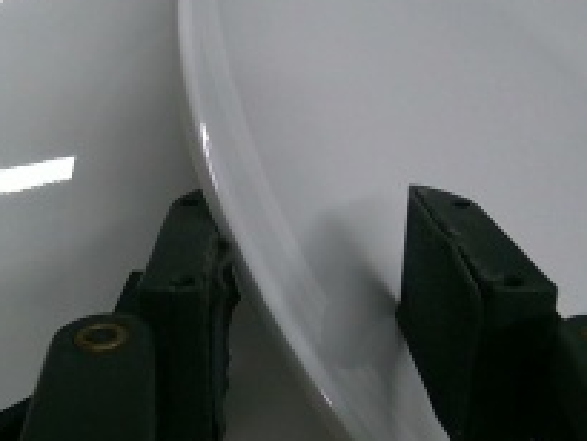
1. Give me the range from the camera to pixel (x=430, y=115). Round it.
0.16 m
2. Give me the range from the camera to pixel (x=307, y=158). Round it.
0.12 m
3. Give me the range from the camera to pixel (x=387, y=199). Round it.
0.13 m
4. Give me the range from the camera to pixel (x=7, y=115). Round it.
0.10 m
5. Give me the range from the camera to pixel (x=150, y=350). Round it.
0.07 m
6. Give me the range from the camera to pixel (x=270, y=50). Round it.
0.13 m
